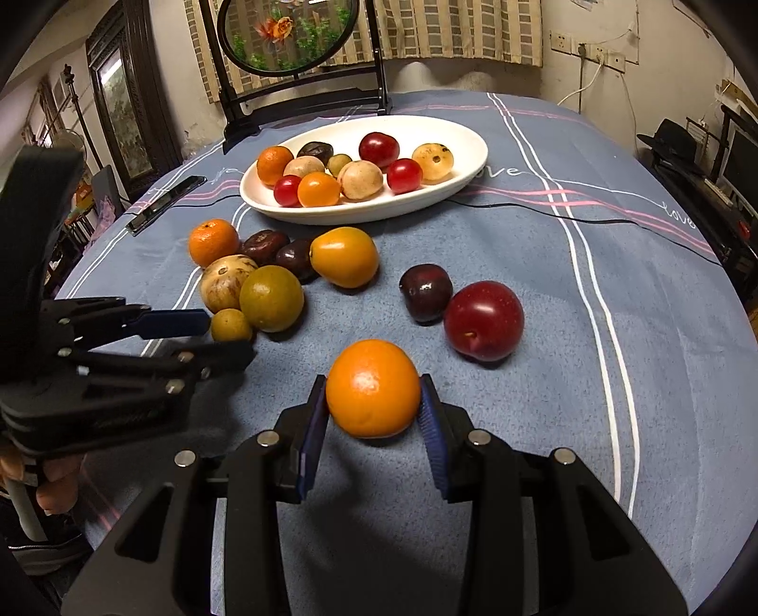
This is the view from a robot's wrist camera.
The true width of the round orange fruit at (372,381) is 3.4 cm.
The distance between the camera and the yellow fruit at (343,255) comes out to 16.2 cm.
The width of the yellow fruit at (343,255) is 3.7 cm.
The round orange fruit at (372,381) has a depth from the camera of 9.7 cm.
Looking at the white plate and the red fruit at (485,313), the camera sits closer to the red fruit.
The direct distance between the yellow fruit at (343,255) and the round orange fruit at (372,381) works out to 8.6 cm.
